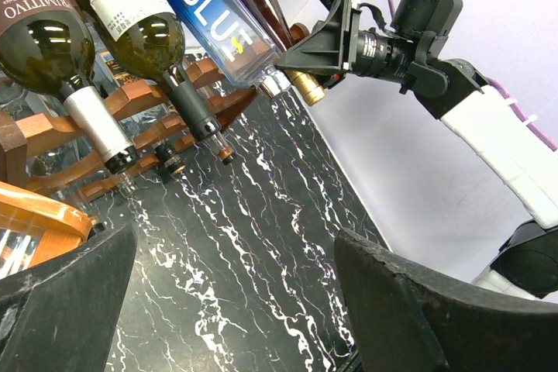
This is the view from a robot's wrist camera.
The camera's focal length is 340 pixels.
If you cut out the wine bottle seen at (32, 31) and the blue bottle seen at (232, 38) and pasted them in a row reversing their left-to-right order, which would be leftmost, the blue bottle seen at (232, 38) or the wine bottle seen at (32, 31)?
the blue bottle
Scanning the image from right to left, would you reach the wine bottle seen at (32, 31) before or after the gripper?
after
